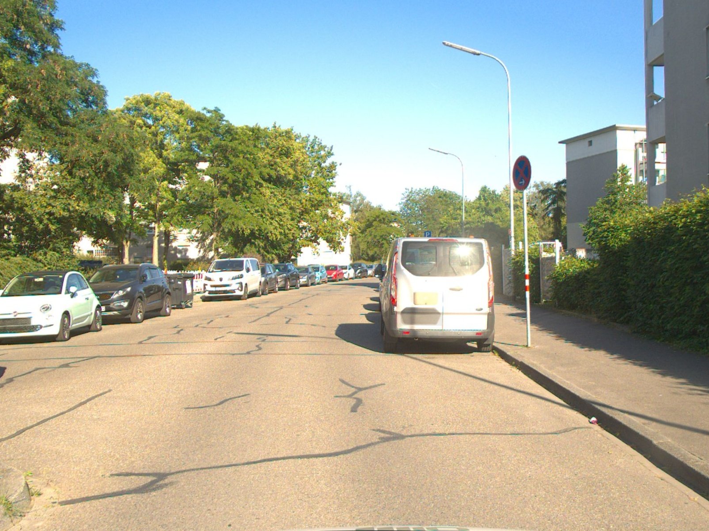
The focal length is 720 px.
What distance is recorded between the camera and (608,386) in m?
8.23

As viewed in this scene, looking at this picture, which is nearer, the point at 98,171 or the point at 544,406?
the point at 544,406

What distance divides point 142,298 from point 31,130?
8.73 metres

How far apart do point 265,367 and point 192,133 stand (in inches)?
2153

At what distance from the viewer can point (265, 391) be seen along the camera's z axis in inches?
351

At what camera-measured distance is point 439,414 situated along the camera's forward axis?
24.3 ft

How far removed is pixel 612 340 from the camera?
1246cm

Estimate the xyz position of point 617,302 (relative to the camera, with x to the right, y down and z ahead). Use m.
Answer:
(5.61, 0.77, 15.12)

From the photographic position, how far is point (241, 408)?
7.74 meters

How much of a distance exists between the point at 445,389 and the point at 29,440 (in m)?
4.69

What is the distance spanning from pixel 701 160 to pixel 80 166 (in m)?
21.1

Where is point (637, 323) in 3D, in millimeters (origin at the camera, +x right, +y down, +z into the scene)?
(5480, 1074, 13695)

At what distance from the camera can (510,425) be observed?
688 centimetres

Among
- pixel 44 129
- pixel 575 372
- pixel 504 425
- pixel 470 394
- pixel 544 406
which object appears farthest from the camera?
pixel 44 129

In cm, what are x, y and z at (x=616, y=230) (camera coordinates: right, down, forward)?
(562, -71, 1519)

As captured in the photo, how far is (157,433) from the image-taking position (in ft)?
21.9

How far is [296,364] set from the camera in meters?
11.1

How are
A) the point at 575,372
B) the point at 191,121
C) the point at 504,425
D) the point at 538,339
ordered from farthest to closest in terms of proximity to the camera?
1. the point at 191,121
2. the point at 538,339
3. the point at 575,372
4. the point at 504,425

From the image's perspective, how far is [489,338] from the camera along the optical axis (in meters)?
12.6

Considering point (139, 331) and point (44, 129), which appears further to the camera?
point (44, 129)

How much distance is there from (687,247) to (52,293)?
12881 millimetres

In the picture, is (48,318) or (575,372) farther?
(48,318)

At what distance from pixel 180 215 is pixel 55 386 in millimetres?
53207
